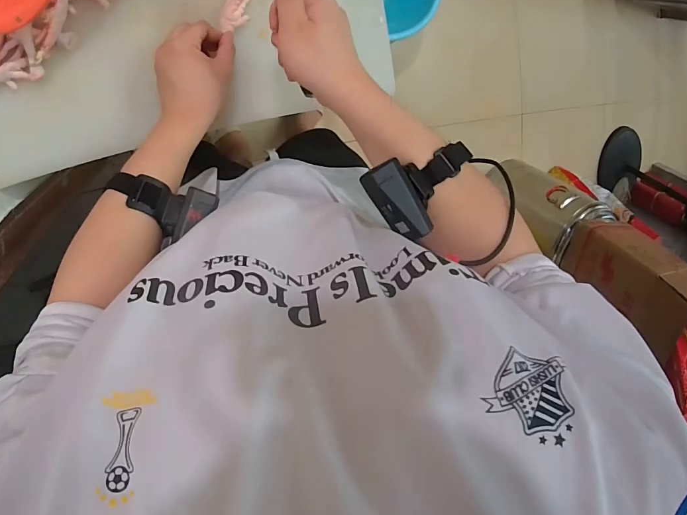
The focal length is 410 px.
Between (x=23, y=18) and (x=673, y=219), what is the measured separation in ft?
8.564

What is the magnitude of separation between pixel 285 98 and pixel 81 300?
1.129 ft

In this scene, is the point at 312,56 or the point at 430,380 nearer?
the point at 430,380

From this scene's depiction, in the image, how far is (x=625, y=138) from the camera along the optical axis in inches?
72.83

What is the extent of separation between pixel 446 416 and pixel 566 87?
1960 mm

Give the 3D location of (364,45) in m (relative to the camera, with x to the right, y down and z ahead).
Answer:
(0.035, -0.273, 0.478)

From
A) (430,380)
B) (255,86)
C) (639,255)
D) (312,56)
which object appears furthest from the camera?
(639,255)

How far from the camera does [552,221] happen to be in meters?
1.309

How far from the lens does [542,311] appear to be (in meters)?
0.280

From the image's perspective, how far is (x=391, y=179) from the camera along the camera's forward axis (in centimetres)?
32.5

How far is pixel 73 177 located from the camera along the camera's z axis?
2.431 feet

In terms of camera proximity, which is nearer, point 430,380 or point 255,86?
point 430,380

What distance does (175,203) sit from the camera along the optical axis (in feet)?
1.237

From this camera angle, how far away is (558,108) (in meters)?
1.630

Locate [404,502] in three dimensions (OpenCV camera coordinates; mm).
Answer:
(29, 104, 149)

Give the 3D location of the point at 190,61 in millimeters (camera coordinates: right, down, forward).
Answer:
(-150, -197, 353)

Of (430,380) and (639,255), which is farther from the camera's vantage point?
(639,255)

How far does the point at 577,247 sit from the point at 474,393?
1195mm

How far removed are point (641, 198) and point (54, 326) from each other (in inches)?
105.96

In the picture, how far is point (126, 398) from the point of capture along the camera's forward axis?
18.3cm

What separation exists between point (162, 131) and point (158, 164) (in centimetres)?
3.4

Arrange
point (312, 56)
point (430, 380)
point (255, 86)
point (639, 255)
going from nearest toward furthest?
point (430, 380) → point (312, 56) → point (255, 86) → point (639, 255)

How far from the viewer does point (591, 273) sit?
1035 millimetres
